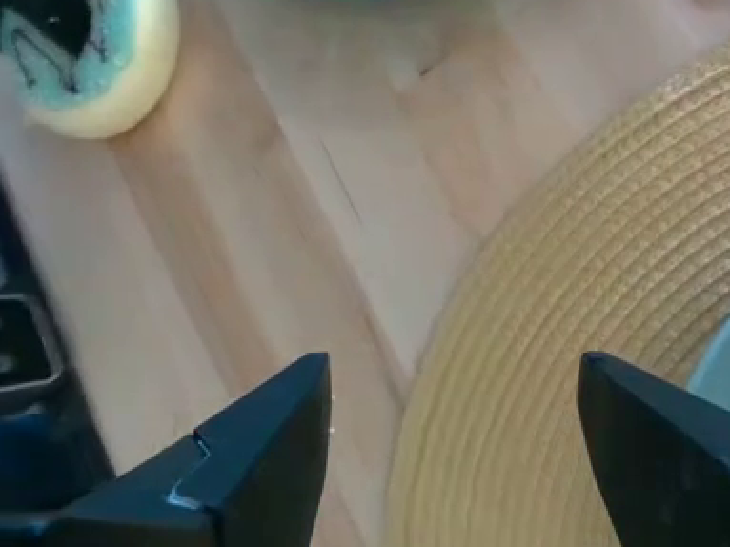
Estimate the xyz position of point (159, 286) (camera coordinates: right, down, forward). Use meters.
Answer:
(-0.086, 0.006, 0.267)

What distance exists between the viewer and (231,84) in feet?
0.838

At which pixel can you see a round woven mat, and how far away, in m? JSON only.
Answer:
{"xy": [639, 227], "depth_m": 0.187}

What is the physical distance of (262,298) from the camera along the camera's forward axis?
0.803 ft

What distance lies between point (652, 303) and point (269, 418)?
5.72 inches

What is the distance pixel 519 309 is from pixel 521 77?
0.078m

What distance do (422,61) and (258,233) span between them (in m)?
0.090

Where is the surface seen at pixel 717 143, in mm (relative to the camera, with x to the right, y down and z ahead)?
(106, -39, 179)

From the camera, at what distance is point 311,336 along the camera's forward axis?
0.234 metres

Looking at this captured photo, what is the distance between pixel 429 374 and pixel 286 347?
0.190 feet

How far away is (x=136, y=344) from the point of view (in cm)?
27.0

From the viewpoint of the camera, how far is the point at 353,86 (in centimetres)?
23.2

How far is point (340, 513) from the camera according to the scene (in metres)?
0.226

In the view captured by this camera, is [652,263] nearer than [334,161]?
Yes

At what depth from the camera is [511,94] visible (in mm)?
206

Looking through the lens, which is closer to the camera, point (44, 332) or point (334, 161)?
point (334, 161)

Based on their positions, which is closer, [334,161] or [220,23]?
[334,161]

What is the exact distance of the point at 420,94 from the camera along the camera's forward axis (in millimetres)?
220
